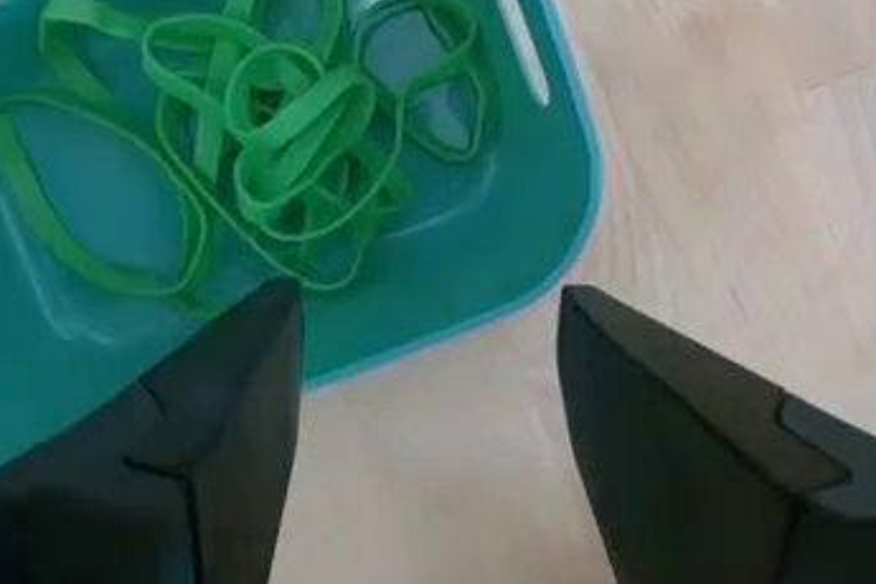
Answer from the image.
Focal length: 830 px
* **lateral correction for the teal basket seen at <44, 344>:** left
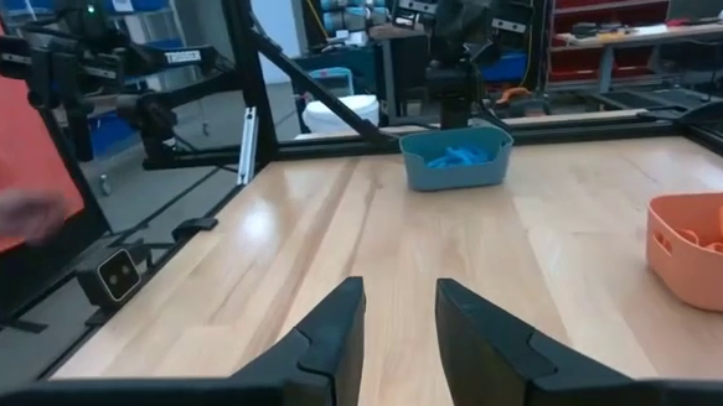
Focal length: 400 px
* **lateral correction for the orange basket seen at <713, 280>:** right
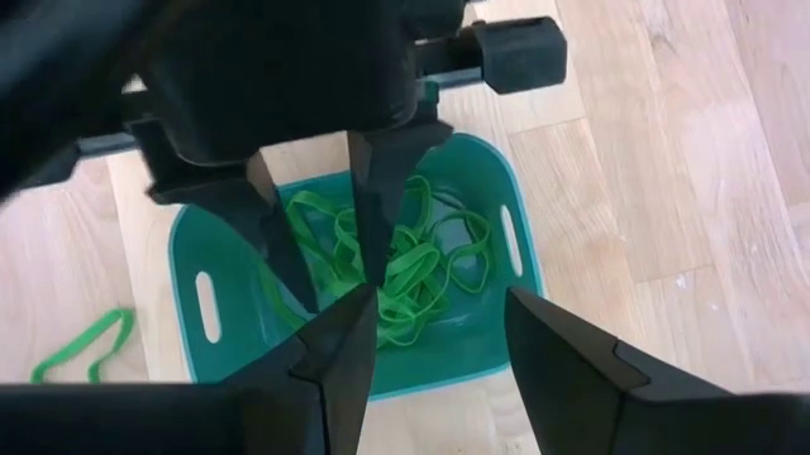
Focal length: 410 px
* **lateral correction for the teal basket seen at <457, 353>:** right
